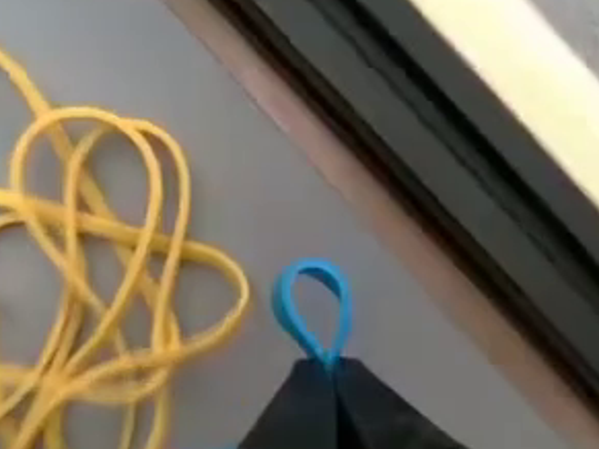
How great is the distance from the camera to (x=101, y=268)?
0.121 m

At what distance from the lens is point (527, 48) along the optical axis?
0.124 meters

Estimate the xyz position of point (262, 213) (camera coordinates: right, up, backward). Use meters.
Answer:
(-0.007, 0.002, -0.126)

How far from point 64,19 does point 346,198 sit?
0.205ft

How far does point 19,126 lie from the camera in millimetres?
124

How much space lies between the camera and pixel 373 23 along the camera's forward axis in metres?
0.114

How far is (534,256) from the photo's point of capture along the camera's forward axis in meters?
0.115

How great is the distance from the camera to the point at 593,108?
12.5 cm

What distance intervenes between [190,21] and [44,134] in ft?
0.113

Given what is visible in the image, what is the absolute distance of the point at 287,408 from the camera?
83 millimetres

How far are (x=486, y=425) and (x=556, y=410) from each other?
0.046ft

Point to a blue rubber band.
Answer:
[311, 305]

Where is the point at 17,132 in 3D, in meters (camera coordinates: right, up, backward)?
(-0.053, 0.017, -0.124)

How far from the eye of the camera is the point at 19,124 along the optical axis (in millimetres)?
124

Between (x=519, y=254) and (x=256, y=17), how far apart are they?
6.2cm
